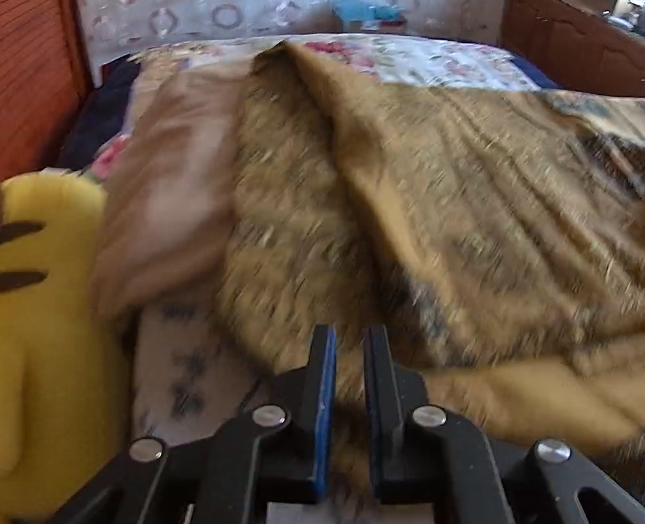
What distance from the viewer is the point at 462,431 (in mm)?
71

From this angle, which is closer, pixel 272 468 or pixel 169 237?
pixel 272 468

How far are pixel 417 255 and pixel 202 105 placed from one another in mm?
189

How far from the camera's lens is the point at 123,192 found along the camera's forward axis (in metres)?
0.232

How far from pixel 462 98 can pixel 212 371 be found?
12.77 inches

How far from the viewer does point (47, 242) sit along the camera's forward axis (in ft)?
1.136

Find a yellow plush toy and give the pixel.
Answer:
[12, 325]

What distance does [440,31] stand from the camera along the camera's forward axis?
1890 millimetres

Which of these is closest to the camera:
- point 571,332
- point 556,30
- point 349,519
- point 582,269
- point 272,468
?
point 272,468

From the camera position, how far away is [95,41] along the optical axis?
1.591 meters

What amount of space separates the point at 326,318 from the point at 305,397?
9.1 cm

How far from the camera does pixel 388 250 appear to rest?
0.618 feet

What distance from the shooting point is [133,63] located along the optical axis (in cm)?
101.1

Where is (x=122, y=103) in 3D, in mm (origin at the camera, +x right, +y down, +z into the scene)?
(-480, -363, 805)

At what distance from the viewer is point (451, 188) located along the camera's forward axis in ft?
0.818

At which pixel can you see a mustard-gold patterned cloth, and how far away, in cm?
(488,220), 23.6 cm

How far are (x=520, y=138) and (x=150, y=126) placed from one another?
30.7 centimetres

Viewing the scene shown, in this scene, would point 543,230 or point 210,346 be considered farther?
point 543,230

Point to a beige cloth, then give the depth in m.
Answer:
(169, 194), 0.211 m

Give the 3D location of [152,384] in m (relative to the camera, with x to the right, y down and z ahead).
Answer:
(-0.081, 0.058, 0.171)
